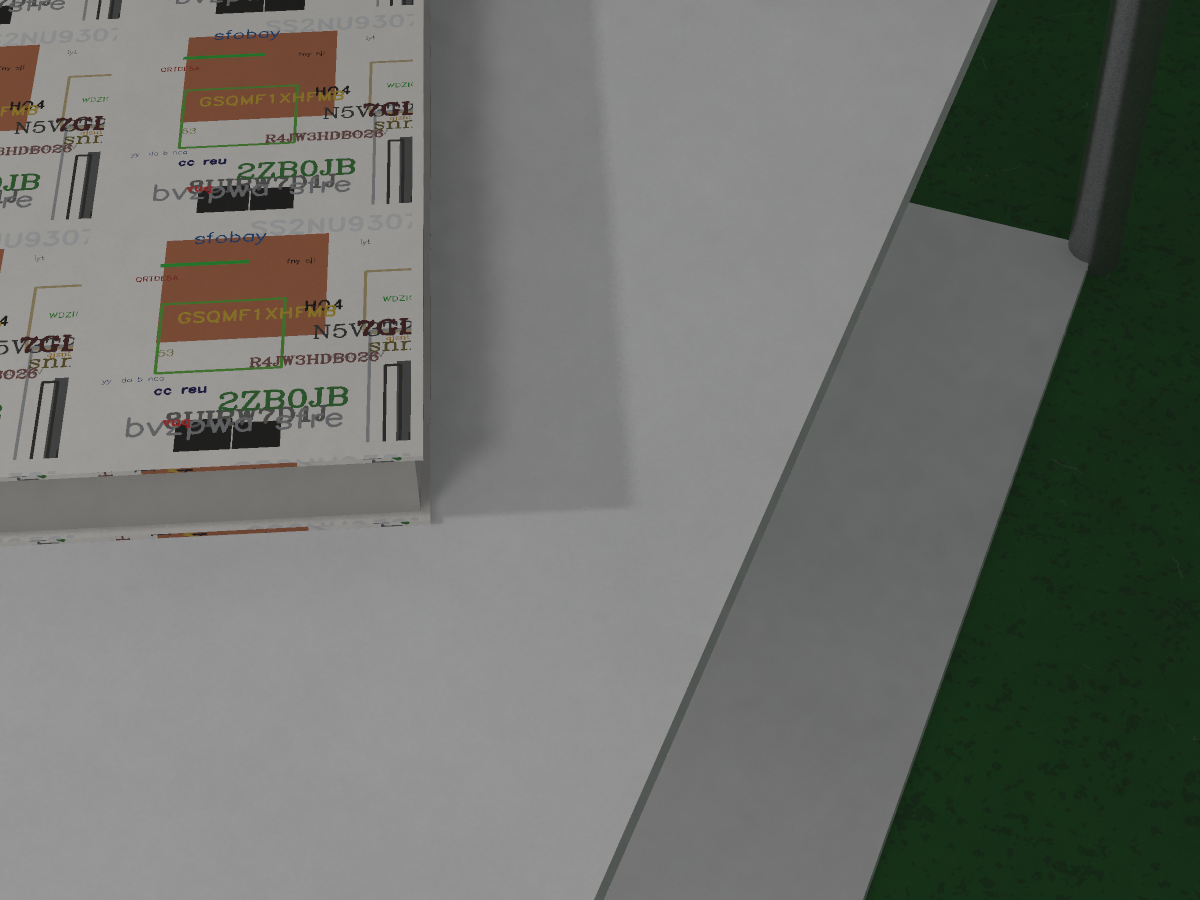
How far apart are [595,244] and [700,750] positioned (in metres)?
0.323

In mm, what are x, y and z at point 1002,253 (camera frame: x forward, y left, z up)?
(851, -146, 71)

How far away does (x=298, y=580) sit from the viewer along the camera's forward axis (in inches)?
14.37

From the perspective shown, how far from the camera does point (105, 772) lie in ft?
1.122

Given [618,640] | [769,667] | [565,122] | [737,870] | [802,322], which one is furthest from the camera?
[769,667]

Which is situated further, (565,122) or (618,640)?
(565,122)

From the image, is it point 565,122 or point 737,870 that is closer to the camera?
point 565,122

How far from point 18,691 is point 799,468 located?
1.508 feet

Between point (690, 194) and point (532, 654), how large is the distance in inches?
4.18

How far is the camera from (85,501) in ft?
1.204

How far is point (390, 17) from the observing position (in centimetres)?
43.2

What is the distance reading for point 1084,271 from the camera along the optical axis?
2.769ft

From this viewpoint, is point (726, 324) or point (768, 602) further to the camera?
point (768, 602)

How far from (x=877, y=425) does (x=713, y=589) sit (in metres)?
0.442

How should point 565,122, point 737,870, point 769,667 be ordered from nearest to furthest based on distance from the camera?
point 565,122, point 737,870, point 769,667

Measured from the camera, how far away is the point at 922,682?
72.5 cm

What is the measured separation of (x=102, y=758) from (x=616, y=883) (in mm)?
354

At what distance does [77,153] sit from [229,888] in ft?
0.473

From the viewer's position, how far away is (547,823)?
13.17 inches

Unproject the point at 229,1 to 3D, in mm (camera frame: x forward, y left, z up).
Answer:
(436, 69, 84)

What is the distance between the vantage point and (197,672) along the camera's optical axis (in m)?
0.354

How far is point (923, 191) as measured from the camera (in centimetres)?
88.2

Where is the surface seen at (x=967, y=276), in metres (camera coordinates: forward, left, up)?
(0.844, -0.132, 0.062)
